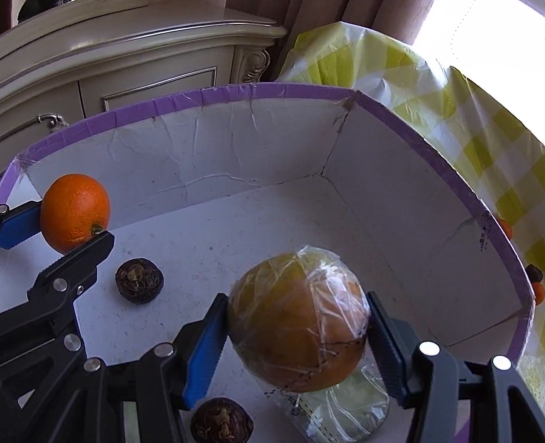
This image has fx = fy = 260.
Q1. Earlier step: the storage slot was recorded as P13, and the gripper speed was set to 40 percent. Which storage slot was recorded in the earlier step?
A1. The storage slot recorded was P13.

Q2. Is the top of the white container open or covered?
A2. Open

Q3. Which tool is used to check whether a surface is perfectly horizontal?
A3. A spirit level

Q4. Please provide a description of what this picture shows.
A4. Black robotic grippers are positioned over a white container with a purple rim, with one holding a round orange-brown item in clear plastic, while dark round objects lie inside the container.

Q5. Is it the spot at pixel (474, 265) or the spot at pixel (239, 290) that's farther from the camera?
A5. The spot at pixel (474, 265).

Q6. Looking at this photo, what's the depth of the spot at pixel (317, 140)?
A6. 258 millimeters.

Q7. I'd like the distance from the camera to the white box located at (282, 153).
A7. 256 millimeters.

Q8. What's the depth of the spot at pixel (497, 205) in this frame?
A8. 331 millimeters.

